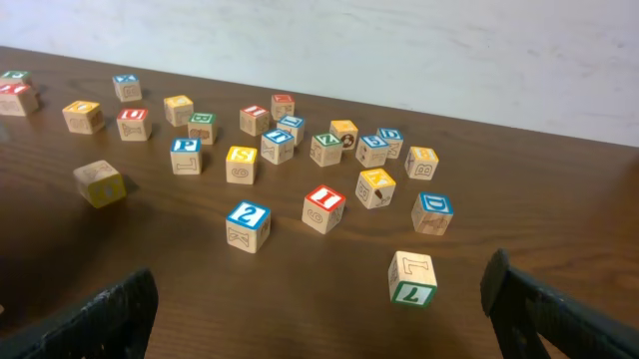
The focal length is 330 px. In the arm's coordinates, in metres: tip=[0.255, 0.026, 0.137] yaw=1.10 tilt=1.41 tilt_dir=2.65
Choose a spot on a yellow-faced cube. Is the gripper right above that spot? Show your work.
Yellow-faced cube: pixel (243, 155)
Going straight down, the gripper lands: below the picture
Error right in the picture ≈ -0.072 m
Error up in the picture ≈ 0.248 m
Picture right, in the arm's axes = (cos(yaw), sin(yaw)) = (cos(1.10), sin(1.10)) = (0.454, 0.891)
Picture up, in the arm's axes = (-sin(yaw), cos(yaw)) = (-0.891, 0.454)
Move = error right · picture right + error up · picture up = -0.072 · (0.454, 0.891) + 0.248 · (-0.891, 0.454) = (-0.254, 0.048) m
Target = tip + move = (0.255, 0.026) + (-0.254, 0.048) = (0.001, 0.074) m
Length of the move = √((-0.254)² + 0.048²) = 0.258 m
Lined up (within 0.02 m)? 0.258 ≥ 0.02, so no
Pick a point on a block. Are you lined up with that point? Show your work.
Block: pixel (250, 217)
Going straight down, the gripper lands: below the picture
Error right in the picture ≈ -0.048 m
Error up in the picture ≈ 0.154 m
Picture right, in the arm's axes = (cos(yaw), sin(yaw)) = (cos(1.10), sin(1.10)) = (0.454, 0.891)
Picture up, in the arm's axes = (-sin(yaw), cos(yaw)) = (-0.891, 0.454)
Move = error right · picture right + error up · picture up = -0.048 · (0.454, 0.891) + 0.154 · (-0.891, 0.454) = (-0.159, 0.027) m
Target = tip + move = (0.255, 0.026) + (-0.159, 0.027) = (0.096, 0.053) m
Length of the move = √((-0.159)² + 0.027²) = 0.161 m
Lined up (within 0.02 m)? 0.161 ≥ 0.02, so no
